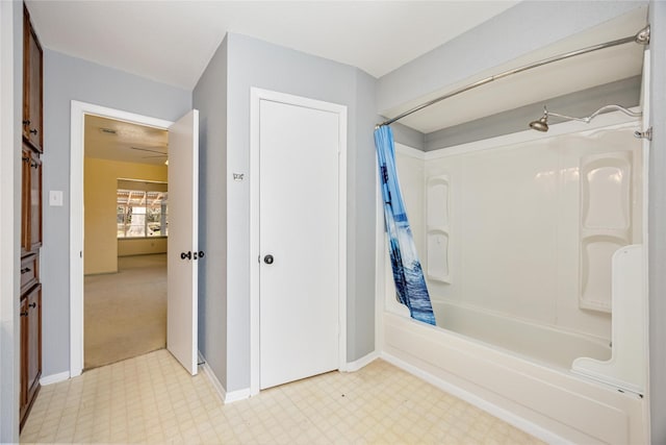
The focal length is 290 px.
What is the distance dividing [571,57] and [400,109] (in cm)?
113

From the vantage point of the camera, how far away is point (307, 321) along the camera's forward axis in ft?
7.09

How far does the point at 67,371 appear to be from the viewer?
214cm

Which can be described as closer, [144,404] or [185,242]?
[144,404]

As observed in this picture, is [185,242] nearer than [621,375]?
No

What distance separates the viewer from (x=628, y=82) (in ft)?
6.57

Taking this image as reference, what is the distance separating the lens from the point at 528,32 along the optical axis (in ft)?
5.20

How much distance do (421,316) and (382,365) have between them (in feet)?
1.72

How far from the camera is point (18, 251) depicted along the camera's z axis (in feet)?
4.27

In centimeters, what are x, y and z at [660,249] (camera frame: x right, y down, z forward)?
(121, 10, 107)

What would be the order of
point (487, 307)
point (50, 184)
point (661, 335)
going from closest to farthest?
point (661, 335) < point (50, 184) < point (487, 307)

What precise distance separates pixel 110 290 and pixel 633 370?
6.03m

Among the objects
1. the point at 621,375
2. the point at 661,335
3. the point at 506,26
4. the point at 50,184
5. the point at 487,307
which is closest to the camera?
the point at 661,335

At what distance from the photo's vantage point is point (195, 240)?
84.8 inches

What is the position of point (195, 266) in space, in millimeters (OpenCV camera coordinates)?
(-1018, 323, 2139)

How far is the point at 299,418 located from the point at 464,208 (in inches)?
94.9

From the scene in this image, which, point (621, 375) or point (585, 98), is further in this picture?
point (585, 98)

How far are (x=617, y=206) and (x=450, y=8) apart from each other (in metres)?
1.84

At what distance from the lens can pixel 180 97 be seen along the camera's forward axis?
8.70ft

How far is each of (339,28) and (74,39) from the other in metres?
1.80

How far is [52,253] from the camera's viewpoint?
2.12 meters

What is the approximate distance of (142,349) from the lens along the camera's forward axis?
2.61 m

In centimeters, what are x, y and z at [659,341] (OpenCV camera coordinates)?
(121, 44, 107)
